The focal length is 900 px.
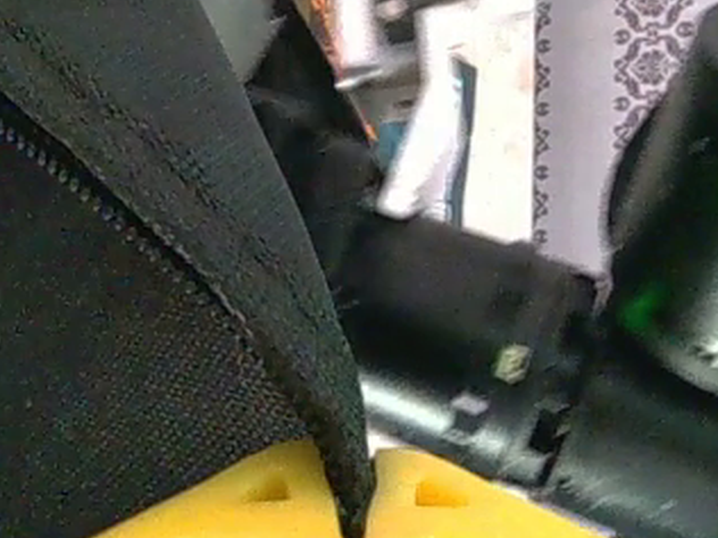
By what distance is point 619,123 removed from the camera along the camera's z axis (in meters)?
0.783

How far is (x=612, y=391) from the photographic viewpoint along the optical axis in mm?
194

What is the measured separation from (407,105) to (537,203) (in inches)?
23.88

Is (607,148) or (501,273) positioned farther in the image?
(607,148)

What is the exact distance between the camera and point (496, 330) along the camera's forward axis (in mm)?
197

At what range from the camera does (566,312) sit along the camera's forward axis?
19.9 cm

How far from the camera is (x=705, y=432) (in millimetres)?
191

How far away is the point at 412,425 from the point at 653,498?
2.10 inches

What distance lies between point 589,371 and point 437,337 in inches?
1.31

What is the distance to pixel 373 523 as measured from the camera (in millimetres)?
77

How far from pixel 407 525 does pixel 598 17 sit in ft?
2.574

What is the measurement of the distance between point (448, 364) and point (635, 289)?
4.3 cm

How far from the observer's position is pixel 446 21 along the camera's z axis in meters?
0.215

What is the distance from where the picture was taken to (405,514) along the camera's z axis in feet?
0.258

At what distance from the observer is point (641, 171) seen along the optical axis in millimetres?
181

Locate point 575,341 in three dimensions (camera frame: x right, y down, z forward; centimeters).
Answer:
(4.7, 1.5, 19.8)

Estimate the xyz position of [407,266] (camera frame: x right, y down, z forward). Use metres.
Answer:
(0.011, -0.001, 0.204)

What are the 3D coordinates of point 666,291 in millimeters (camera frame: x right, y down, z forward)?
(60, 4, 177)
